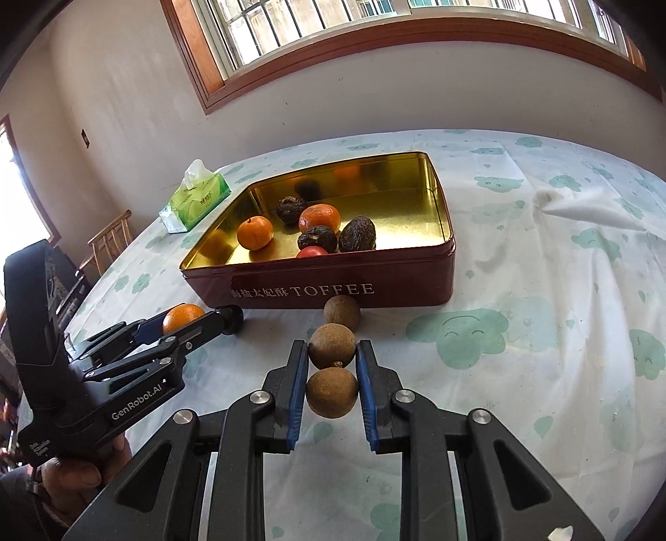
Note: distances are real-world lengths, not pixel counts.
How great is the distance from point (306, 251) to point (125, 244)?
134.7 cm

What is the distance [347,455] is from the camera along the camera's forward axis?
0.117 metres

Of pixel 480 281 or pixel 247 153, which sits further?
pixel 247 153

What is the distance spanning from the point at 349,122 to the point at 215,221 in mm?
554

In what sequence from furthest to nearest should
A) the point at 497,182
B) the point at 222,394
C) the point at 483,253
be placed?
the point at 497,182, the point at 483,253, the point at 222,394

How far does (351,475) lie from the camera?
0.353 feet

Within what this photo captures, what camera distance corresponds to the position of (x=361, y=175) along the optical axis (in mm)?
289

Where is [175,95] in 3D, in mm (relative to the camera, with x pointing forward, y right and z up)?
(714, -669, 803)

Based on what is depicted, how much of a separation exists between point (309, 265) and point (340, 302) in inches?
1.24

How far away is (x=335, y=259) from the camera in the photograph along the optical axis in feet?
0.518

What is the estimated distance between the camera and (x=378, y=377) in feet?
0.294

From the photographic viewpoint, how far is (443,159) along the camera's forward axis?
1.104 ft

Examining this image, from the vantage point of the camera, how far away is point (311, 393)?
0.101 metres

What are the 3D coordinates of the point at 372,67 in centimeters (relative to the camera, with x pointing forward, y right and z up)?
(47.2, 10.4, 54.7)

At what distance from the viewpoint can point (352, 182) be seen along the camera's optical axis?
298 millimetres

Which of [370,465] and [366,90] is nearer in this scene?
[370,465]

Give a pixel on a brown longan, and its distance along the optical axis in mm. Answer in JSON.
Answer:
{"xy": [332, 392], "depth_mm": 98}

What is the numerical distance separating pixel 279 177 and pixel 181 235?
25.0cm
